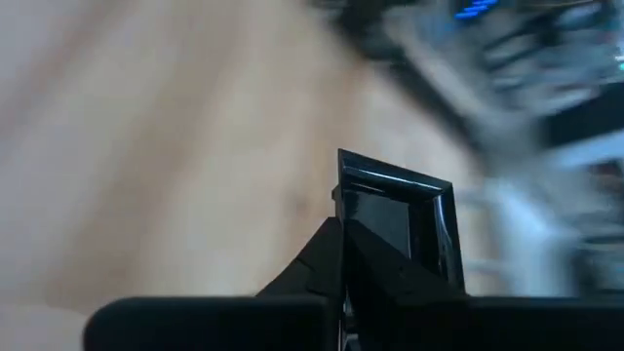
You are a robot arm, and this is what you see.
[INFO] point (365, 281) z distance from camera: 7.7 centimeters
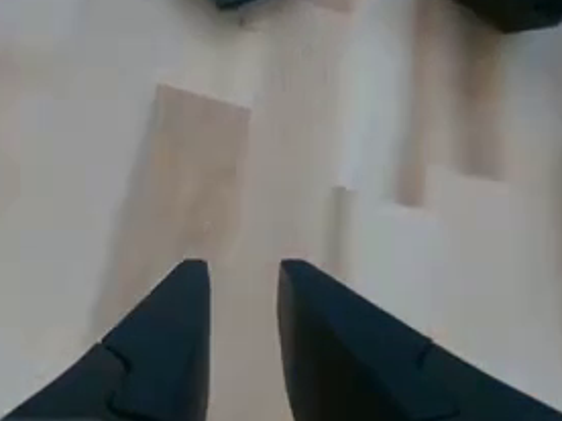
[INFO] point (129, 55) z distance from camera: 29.8 centimeters
